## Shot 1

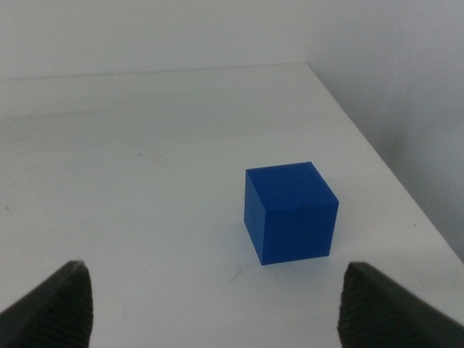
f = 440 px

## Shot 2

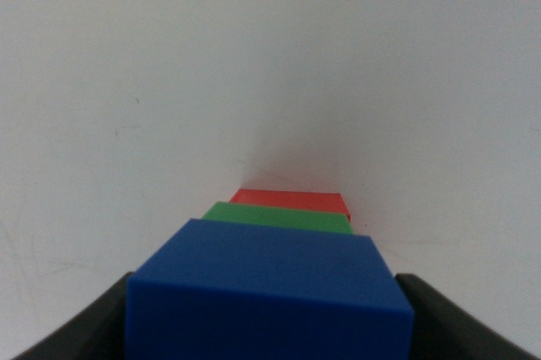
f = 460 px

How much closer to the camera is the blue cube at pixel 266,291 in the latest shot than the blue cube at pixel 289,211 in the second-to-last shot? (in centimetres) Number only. 20.0
